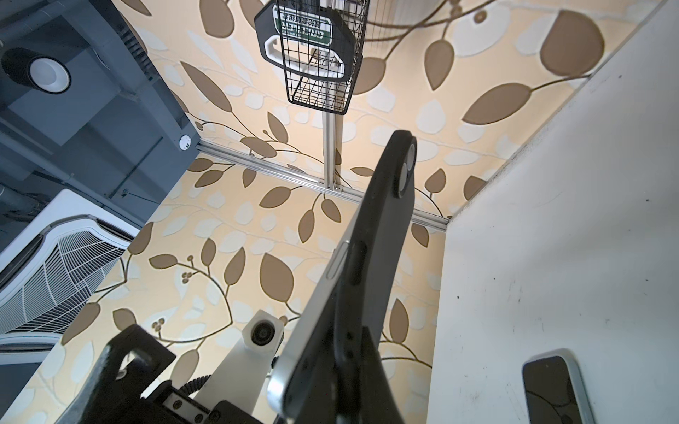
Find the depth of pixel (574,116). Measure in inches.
14.0 inches or so.
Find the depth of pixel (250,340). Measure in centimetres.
22.8 centimetres or so.
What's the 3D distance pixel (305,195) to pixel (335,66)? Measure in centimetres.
Looks like 58.0 centimetres.
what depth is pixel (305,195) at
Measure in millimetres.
It's 870 millimetres away.
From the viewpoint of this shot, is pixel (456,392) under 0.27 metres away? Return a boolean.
False
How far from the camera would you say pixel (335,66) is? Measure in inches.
It's about 12.8 inches away.
